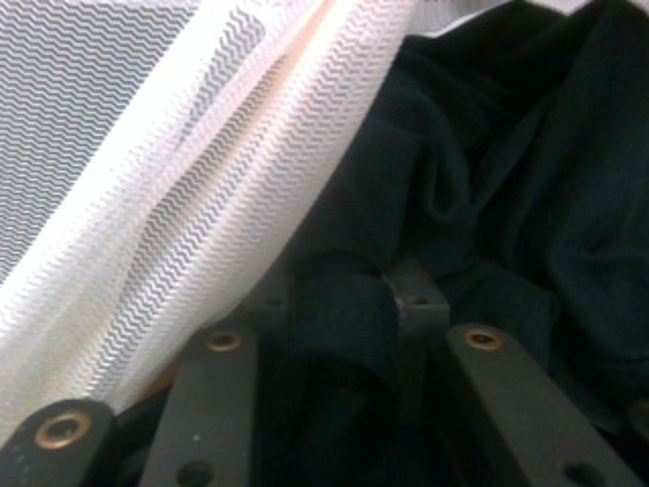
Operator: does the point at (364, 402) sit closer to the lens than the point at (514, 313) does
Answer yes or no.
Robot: Yes
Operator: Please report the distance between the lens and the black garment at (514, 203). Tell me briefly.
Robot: Estimated at 5.1 inches.
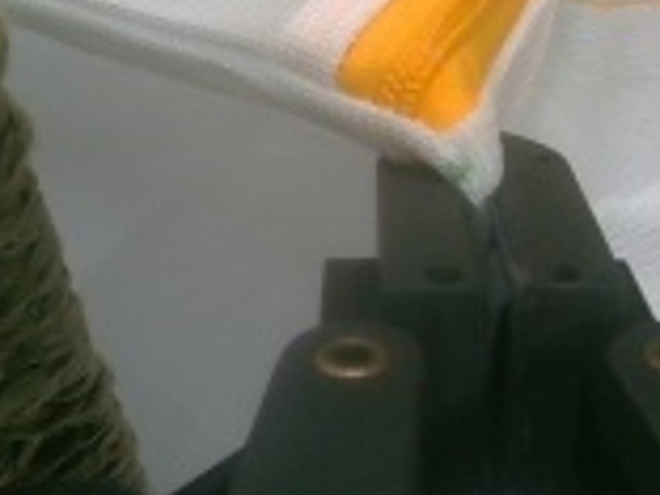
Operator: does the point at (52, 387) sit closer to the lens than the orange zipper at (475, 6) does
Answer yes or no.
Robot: Yes
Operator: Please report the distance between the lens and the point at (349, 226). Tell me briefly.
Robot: Estimated at 7.7 inches.
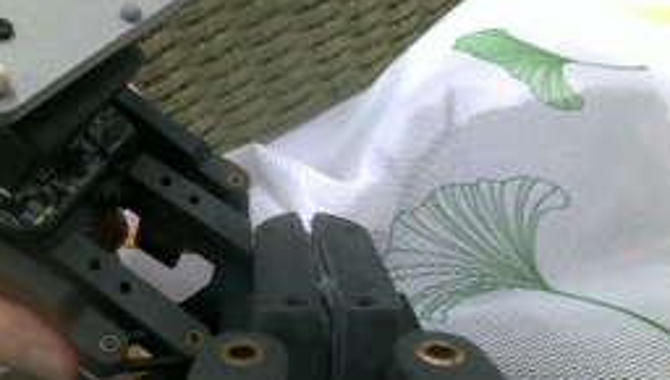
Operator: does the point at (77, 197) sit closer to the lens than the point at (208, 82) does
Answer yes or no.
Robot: Yes
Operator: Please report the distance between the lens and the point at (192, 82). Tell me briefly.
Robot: Estimated at 11.1 inches.
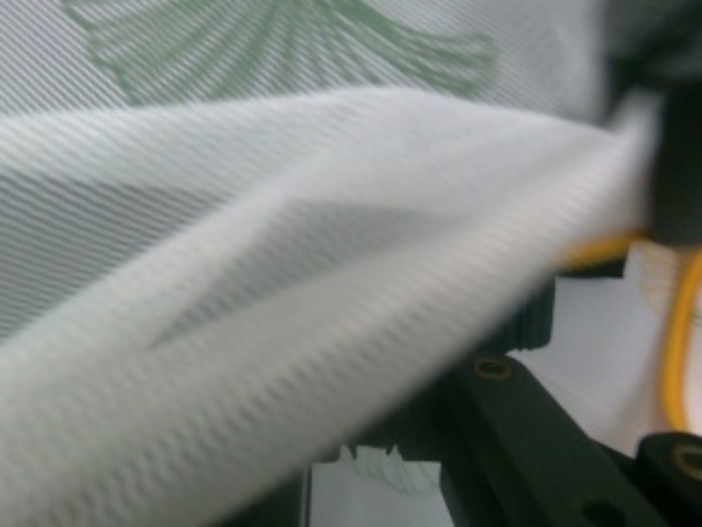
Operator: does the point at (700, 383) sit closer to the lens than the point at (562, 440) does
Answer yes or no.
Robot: No
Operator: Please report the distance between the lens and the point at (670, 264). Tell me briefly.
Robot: Estimated at 6.7 inches.
